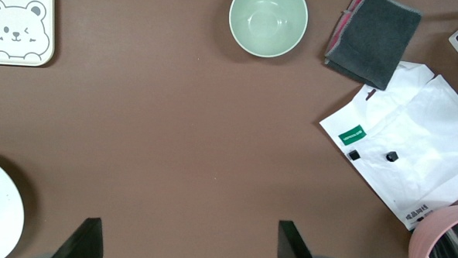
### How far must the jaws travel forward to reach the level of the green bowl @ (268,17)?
~35.8 centimetres

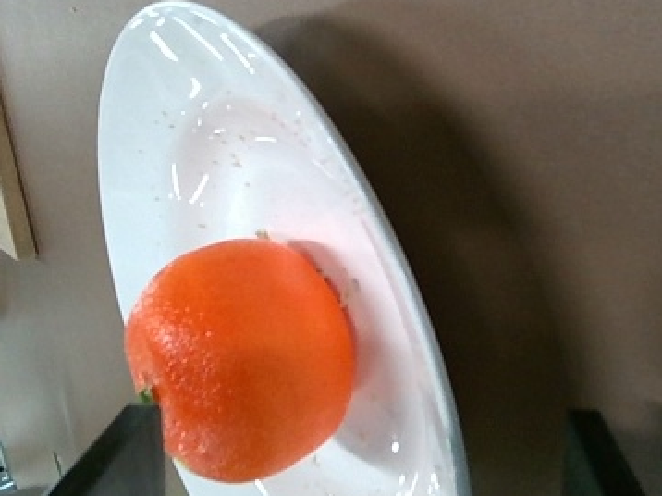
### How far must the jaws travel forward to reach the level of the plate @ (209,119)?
~9.5 centimetres

